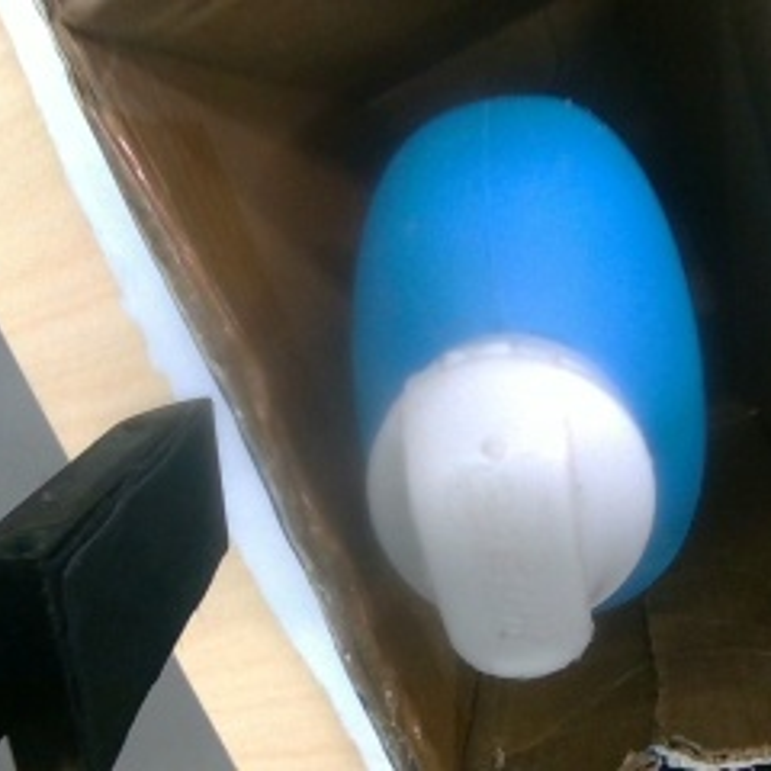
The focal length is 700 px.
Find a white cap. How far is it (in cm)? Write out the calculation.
Pixel: (512, 493)
Edges: (426, 371), (595, 605)
Apparent size = √((595 - 426)² + (605 - 371)²) = 289 px
Real size ≈ 3.1 cm
Distance = focal length × real size / apparent size = 700 × 3.1 / 289 = 7.5 cm
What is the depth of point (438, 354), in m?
0.09
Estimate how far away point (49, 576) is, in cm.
6.1
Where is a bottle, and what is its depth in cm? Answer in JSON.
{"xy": [531, 390], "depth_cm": 7.4}
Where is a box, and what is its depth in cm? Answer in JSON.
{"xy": [258, 101], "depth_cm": 15.4}
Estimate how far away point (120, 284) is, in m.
0.30
